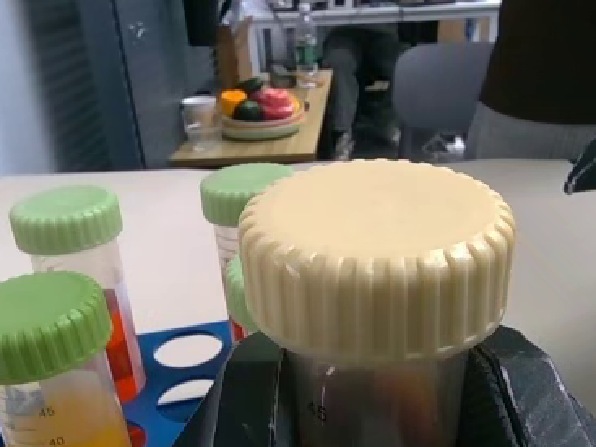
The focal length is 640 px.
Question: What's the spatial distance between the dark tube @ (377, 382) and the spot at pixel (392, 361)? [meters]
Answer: 0.007 m

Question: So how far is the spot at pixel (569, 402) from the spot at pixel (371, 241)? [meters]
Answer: 0.028 m

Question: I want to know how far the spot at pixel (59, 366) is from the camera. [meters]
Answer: 0.144 m

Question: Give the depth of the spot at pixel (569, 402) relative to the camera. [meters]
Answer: 0.068 m

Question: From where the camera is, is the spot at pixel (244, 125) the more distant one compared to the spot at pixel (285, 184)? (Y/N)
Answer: Y

